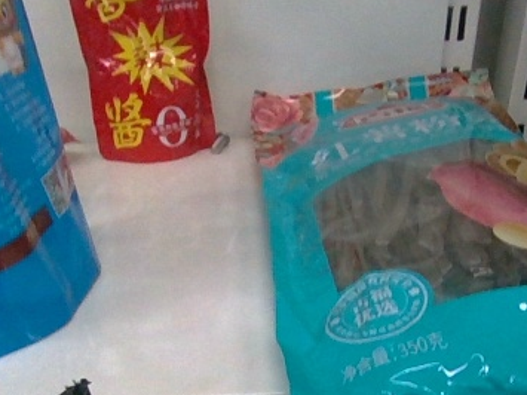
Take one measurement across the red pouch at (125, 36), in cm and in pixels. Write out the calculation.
Actual span ≈ 9.5 cm
Endpoints: (80, 46), (208, 19)
Span in the image = √((208 - 80)² + (46 - 19)²) = 131 px
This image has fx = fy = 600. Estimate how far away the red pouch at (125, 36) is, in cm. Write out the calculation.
Depth = focal length × actual span / span in the image = 600 × 9.5 / 131 = 43.5 cm
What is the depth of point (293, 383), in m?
0.214
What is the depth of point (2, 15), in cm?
25.5
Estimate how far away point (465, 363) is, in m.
0.205
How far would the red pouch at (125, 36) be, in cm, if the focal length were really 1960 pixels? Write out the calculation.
Depth = focal length × actual span / span in the image = 1960 × 9.5 / 131 = 142.1 cm
